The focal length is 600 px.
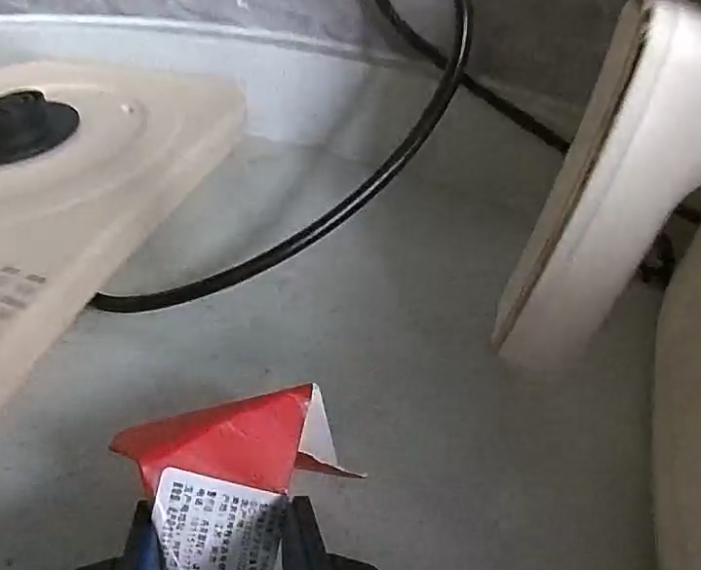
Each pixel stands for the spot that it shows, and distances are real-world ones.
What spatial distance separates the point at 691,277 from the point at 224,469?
161 mm

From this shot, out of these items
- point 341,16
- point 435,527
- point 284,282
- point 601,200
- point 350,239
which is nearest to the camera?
point 601,200

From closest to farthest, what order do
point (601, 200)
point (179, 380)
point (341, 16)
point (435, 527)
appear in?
1. point (601, 200)
2. point (435, 527)
3. point (179, 380)
4. point (341, 16)

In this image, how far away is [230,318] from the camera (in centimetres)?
19.9

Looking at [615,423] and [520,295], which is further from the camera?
[615,423]

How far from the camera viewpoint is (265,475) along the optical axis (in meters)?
0.114

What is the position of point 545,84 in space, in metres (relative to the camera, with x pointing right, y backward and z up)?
(0.091, -0.253, 0.091)

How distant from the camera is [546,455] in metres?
0.175

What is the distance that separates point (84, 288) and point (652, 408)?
194mm

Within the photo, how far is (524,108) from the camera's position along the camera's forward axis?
257 mm

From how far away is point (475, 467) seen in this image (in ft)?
0.551

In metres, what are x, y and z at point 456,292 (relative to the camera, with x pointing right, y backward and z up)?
(0.040, -0.225, -0.002)

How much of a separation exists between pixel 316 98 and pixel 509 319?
16.2 centimetres

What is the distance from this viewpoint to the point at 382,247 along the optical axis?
0.788ft

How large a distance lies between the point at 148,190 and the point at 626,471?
0.619 feet

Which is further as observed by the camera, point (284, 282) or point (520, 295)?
point (284, 282)

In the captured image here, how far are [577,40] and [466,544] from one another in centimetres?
20.8

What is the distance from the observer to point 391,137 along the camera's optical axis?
0.280 metres

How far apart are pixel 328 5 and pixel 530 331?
0.601ft

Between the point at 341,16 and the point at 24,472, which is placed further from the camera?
the point at 341,16

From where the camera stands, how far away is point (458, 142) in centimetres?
26.9

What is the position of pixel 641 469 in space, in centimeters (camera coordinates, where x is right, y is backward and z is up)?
(9.8, -17.5, -5.5)

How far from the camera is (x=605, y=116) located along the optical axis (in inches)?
4.81
